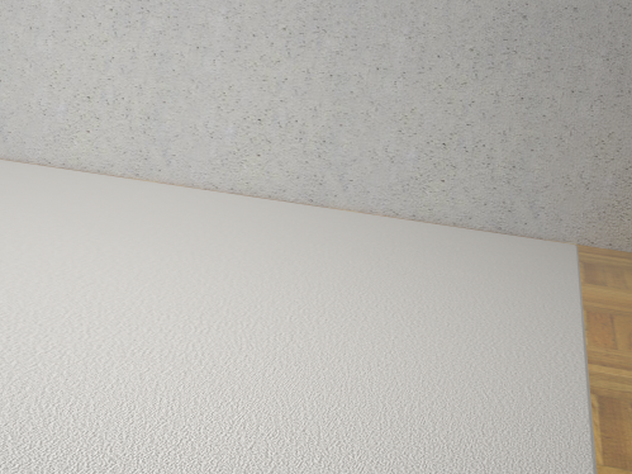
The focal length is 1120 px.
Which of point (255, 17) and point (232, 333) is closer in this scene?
point (232, 333)

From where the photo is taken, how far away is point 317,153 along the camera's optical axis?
522 cm

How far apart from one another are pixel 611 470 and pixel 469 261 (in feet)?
7.01

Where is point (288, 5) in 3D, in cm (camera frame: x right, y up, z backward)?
(-13, 108, -516)

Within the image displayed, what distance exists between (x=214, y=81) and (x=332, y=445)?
349 centimetres

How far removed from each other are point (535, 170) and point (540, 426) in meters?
2.86

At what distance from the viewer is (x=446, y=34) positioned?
5024mm

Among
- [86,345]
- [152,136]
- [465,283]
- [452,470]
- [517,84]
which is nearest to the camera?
[452,470]

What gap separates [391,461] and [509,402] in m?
0.53

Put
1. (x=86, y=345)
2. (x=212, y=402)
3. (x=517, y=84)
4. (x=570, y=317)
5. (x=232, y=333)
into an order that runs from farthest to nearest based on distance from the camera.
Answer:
(x=517, y=84) → (x=570, y=317) → (x=232, y=333) → (x=86, y=345) → (x=212, y=402)

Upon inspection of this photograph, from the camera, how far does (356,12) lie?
510cm

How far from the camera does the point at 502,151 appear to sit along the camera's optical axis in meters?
5.04

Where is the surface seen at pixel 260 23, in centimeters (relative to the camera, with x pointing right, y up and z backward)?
(-26, 100, -520)

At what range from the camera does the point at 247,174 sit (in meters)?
5.31

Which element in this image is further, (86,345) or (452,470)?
(86,345)

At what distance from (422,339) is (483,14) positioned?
2478 millimetres

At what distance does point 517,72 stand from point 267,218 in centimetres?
132

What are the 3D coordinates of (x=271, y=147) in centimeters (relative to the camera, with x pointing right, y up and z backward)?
(-21, 42, -526)

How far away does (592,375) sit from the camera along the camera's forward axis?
8.99ft

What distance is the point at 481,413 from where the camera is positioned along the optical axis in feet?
7.61

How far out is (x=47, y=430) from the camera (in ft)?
6.27

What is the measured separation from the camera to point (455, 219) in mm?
5124

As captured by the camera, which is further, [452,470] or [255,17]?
[255,17]
